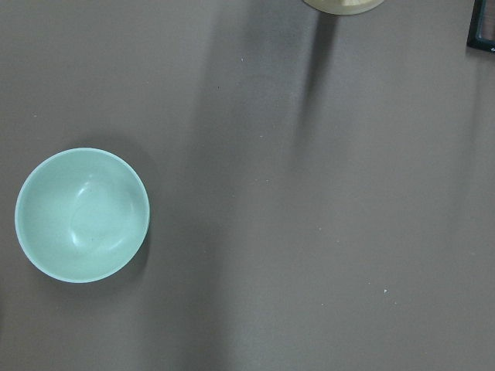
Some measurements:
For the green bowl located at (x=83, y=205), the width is 13.5 cm.
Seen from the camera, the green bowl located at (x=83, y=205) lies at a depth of 40.7 cm.
